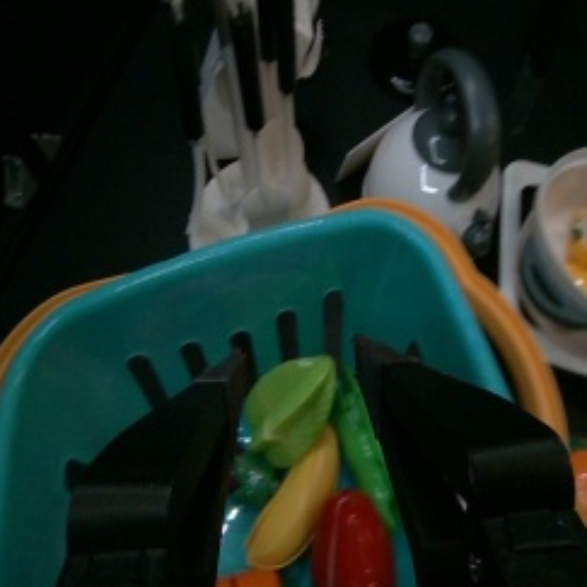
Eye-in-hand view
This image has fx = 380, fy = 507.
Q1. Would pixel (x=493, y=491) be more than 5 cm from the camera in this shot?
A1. Yep

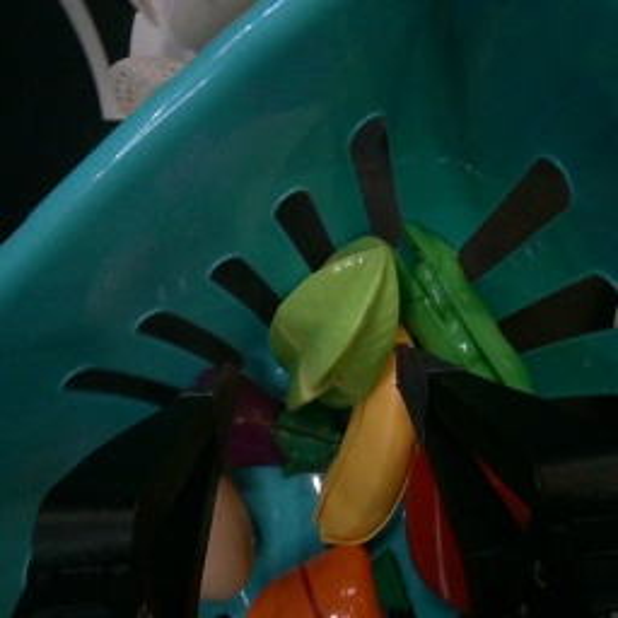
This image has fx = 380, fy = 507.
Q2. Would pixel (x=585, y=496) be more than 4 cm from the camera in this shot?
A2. Yep

